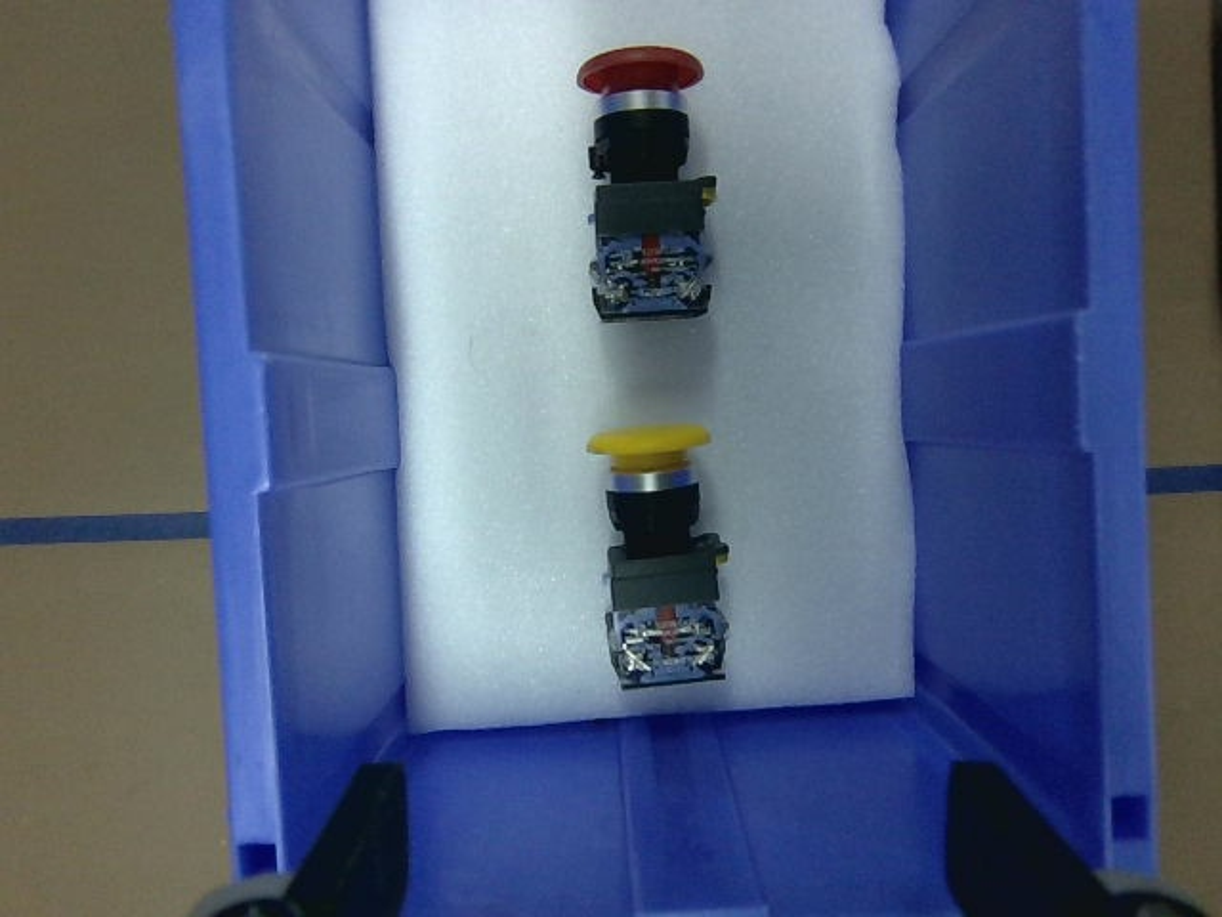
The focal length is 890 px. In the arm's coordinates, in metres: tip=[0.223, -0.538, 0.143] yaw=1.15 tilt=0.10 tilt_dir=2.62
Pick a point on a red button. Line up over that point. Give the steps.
Red button: pixel (648, 182)
Where the gripper would land: (656, 647)
Gap right in the picture ≈ -0.001 m
Gap up in the picture ≈ 0.139 m
Picture right, in the arm's axes = (cos(yaw), sin(yaw)) = (cos(1.15), sin(1.15)) = (0.408, 0.913)
Picture up, in the arm's axes = (-sin(yaw), cos(yaw)) = (-0.913, 0.408)
Move = gap right × picture right + gap up × picture up = -0.001 × (0.408, 0.913) + 0.139 × (-0.913, 0.408) = (-0.127, 0.056) m
Target = tip + move = (0.223, -0.538) + (-0.127, 0.056) = (0.096, -0.482) m
Distance to move = √((-0.127)² + 0.056²) = 0.139 m
Lined up already (within 0.02 m)? 0.139 ≥ 0.02, so no
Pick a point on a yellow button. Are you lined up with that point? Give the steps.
Yellow button: pixel (655, 554)
Where the gripper would land: (656, 647)
Gap right in the picture ≈ -0.001 m
Gap up in the picture ≈ 0.028 m
Picture right, in the arm's axes = (cos(yaw), sin(yaw)) = (cos(1.15), sin(1.15)) = (0.408, 0.913)
Picture up, in the arm's axes = (-sin(yaw), cos(yaw)) = (-0.913, 0.408)
Move = gap right × picture right + gap up × picture up = -0.001 × (0.408, 0.913) + 0.028 × (-0.913, 0.408) = (-0.026, 0.011) m
Target = tip + move = (0.223, -0.538) + (-0.026, 0.011) = (0.197, -0.527) m
Distance to move = √((-0.026)² + 0.011²) = 0.028 m
Lined up (within 0.02 m)? 0.028 ≥ 0.02, so no
